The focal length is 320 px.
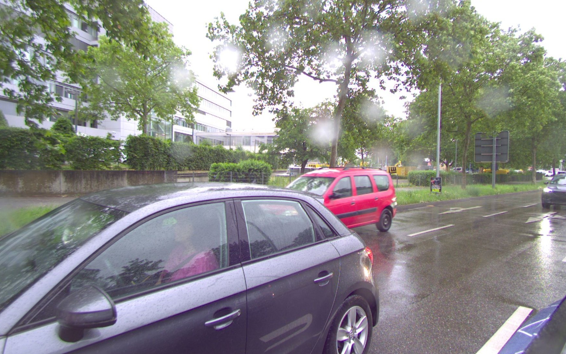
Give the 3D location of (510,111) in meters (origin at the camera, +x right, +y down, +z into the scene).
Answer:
(16.43, -4.53, 23.72)

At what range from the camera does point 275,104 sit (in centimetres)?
1316

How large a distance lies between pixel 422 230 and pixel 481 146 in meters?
26.5

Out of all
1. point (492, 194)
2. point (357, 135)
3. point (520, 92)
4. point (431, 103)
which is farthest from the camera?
point (431, 103)

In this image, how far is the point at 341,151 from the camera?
1366 inches

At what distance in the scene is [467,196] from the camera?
1960 centimetres

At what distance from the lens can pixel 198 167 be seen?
948 inches

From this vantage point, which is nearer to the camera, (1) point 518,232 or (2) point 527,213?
(1) point 518,232

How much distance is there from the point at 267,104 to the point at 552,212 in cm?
1202

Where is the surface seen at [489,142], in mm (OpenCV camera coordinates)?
(18703, -2993, 29818)

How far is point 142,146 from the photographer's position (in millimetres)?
17303

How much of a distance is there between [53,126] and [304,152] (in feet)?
73.3

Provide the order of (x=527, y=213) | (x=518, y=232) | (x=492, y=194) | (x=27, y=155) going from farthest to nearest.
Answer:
(x=492, y=194) > (x=27, y=155) > (x=527, y=213) > (x=518, y=232)

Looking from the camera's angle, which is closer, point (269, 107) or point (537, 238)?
point (537, 238)

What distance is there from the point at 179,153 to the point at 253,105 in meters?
9.06

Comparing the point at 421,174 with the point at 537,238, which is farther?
the point at 421,174

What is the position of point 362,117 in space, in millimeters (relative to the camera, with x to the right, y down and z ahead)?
(3830, -2793, 15690)

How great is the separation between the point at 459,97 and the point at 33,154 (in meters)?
26.5

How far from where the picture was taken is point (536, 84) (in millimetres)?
19608

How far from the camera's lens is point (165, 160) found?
64.6 feet

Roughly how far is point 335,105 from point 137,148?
10865 millimetres

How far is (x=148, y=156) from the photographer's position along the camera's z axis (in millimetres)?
17678

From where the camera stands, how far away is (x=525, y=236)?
799 centimetres
